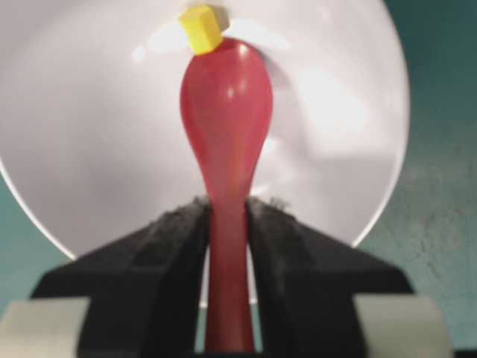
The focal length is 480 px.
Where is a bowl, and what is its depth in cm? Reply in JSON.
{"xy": [90, 150], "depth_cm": 22.0}
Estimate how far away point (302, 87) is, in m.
0.210
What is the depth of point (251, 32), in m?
0.201
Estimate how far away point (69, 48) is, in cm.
19.7
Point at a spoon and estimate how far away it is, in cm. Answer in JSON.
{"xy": [226, 126], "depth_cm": 17.8}
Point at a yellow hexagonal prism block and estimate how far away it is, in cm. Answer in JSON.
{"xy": [201, 28], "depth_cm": 18.7}
